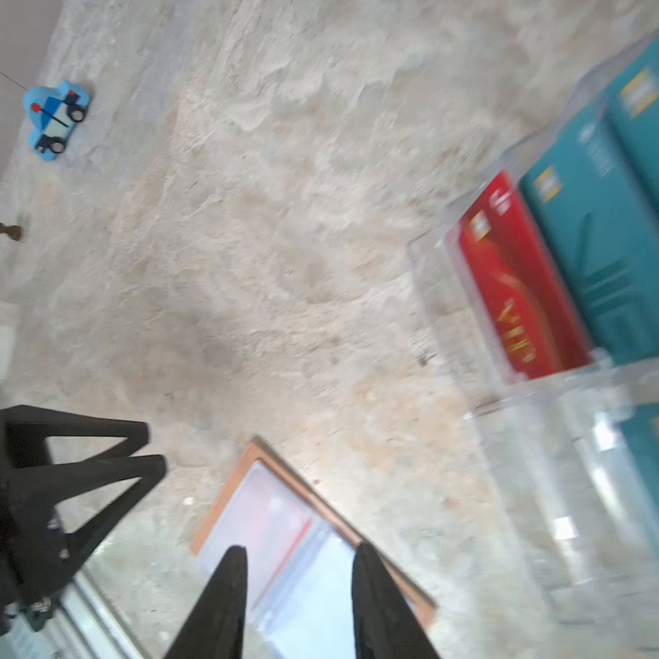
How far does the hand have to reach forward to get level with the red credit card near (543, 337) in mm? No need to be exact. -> 89 millimeters
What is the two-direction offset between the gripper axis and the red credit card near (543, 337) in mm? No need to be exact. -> right by 115 millimeters and up by 19 millimeters
